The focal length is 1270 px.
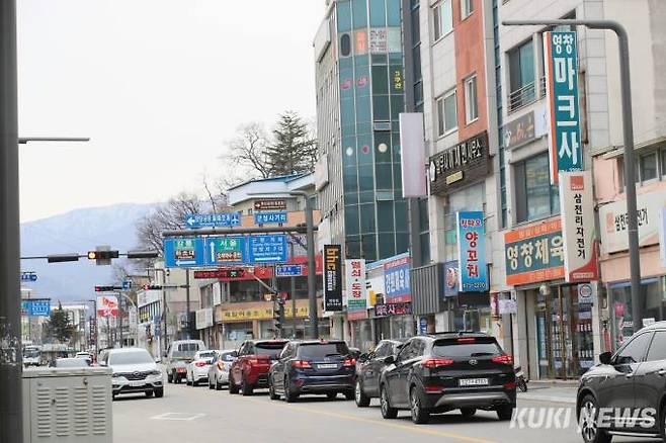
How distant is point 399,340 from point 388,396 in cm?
362

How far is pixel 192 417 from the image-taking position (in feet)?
91.0

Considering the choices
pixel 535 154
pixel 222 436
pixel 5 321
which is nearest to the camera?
pixel 5 321

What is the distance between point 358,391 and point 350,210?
3979cm

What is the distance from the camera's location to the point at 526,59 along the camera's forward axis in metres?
38.0

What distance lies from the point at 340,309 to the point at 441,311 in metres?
14.6

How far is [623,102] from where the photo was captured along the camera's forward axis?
24.4 meters

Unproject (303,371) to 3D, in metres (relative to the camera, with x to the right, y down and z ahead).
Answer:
(-0.77, 3.90, 33.03)

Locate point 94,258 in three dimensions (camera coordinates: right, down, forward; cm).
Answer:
(-868, 134, 4634)

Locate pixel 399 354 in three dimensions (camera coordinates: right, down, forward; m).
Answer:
(1.27, 2.56, 24.48)

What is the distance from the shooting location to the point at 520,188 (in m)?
38.4

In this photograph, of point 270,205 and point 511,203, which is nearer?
point 511,203

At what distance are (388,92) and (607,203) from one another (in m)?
36.3

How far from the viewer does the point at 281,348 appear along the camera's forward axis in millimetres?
40594

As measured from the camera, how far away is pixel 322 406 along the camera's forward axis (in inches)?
1215

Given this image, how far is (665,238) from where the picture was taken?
28.3m

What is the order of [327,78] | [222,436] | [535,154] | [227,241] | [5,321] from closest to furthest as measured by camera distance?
[5,321]
[222,436]
[535,154]
[227,241]
[327,78]

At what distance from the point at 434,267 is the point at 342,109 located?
23530 millimetres

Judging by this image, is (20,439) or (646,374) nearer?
(20,439)

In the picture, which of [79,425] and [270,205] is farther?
[270,205]

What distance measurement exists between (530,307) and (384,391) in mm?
14627

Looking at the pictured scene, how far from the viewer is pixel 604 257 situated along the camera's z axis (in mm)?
32500

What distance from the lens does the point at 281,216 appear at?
60500 millimetres
